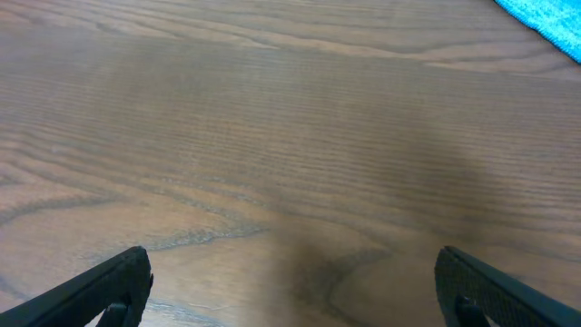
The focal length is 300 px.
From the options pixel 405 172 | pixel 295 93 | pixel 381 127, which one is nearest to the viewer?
pixel 405 172

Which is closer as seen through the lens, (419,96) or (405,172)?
(405,172)

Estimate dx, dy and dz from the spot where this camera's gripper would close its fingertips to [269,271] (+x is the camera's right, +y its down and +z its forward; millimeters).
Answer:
(-11, 33, 87)

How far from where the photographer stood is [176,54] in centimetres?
28.8

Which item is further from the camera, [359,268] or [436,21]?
[436,21]

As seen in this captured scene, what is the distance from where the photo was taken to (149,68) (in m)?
0.279

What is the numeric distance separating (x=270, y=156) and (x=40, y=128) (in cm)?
19.9

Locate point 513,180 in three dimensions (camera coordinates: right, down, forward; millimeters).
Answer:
(160, 13, 207)

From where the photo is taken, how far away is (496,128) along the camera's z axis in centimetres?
23.1

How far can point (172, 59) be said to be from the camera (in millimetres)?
284

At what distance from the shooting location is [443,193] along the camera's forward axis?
204mm

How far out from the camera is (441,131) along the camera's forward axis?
0.231m

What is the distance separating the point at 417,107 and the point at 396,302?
0.153 m

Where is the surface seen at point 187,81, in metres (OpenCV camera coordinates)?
(-0.092, -0.074, 0.268)

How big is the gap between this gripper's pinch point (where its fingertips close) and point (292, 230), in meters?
0.100

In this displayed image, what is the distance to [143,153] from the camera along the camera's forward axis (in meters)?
0.230

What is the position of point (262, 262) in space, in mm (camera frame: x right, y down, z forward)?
(-16, 63, 185)

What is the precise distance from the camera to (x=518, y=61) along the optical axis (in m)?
0.267

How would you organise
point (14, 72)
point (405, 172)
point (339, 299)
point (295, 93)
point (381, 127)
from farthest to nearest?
point (14, 72) > point (295, 93) > point (381, 127) > point (405, 172) > point (339, 299)

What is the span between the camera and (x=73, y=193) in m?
0.213

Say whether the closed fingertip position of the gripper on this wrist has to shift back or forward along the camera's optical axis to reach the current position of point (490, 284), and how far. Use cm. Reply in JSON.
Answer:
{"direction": "back", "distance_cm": 2.5}

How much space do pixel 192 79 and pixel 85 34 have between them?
0.478 feet

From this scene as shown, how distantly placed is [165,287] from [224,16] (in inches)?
10.69

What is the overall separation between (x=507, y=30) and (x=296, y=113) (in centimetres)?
23.4

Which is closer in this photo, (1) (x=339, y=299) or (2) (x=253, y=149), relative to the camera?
(1) (x=339, y=299)

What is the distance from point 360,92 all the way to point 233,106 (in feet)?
0.361

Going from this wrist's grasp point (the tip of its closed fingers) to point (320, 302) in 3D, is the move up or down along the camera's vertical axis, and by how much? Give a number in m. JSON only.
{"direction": "down", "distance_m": 0.048}
